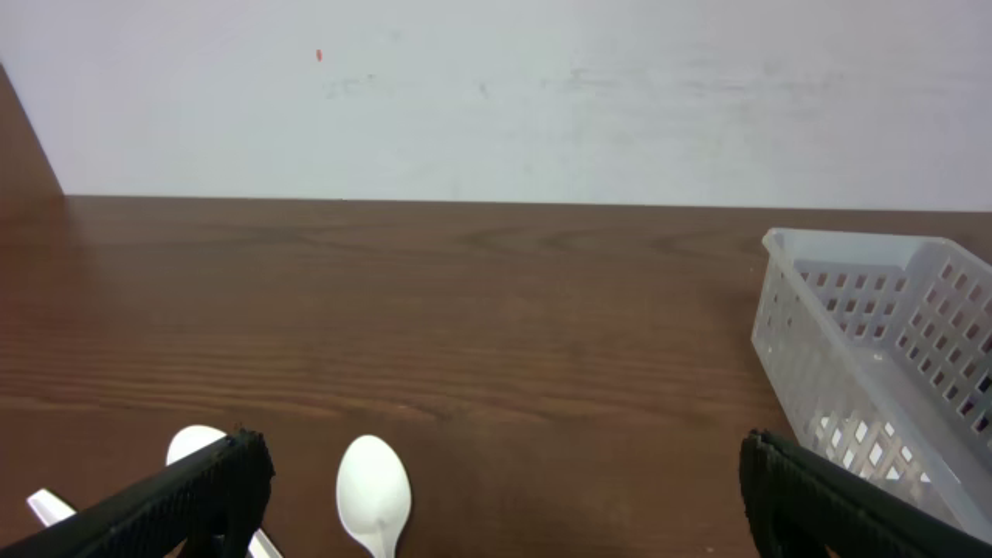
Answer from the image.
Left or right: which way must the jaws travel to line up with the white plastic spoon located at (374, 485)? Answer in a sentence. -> From the hand's current position, the white plastic spoon located at (374, 485) is to the left.
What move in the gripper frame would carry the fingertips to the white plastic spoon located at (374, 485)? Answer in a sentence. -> Using the gripper's own axes, the move from the fingertips to the white plastic spoon located at (374, 485) is 0.066 meters left, 0.144 meters down and 0.121 meters forward.
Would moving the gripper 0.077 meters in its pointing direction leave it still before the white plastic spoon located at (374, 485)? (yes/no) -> Yes.
